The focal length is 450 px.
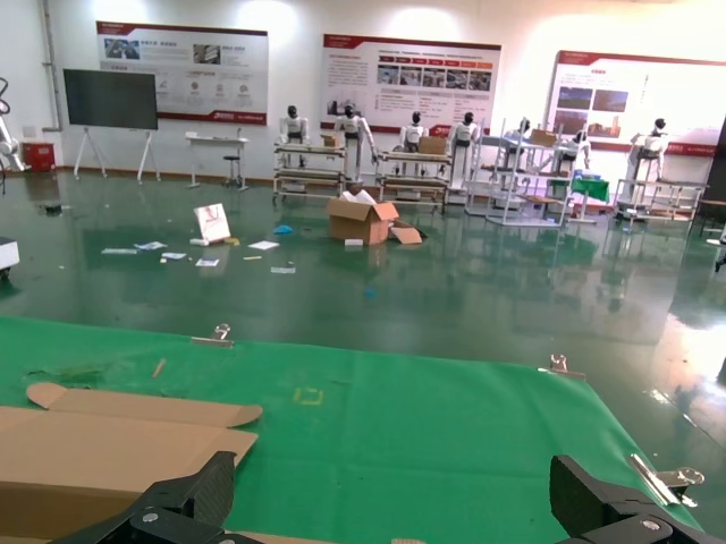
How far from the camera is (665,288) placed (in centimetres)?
406.7

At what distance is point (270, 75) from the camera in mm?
6856

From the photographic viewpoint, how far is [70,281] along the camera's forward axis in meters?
3.123

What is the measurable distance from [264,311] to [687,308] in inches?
132.76

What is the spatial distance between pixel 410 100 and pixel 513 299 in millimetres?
4426

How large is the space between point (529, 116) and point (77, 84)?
272.12 inches

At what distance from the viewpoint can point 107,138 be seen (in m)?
7.093

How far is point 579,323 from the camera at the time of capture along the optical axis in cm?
322.9

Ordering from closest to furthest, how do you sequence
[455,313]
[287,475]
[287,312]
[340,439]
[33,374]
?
1. [287,475]
2. [340,439]
3. [33,374]
4. [287,312]
5. [455,313]

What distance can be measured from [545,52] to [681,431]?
5867 millimetres

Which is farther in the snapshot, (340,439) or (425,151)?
(425,151)

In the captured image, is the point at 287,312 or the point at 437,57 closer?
the point at 287,312

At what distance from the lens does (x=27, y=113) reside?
6.664 metres

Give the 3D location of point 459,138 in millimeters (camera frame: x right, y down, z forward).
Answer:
(1460, -2105, 6855)

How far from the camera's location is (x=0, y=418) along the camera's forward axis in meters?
0.506

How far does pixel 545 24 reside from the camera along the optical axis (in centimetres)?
620.3

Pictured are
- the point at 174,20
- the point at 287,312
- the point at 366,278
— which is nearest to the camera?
the point at 287,312

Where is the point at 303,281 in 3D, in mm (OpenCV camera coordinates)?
(-500, 54, 3596)

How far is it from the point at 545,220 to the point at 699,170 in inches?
83.62

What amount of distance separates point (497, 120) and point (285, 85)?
3316 millimetres

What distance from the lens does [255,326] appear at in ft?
9.082

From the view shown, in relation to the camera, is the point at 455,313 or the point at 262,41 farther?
the point at 262,41

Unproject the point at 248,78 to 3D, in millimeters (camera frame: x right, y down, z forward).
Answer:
(-1810, -3054, 6872)
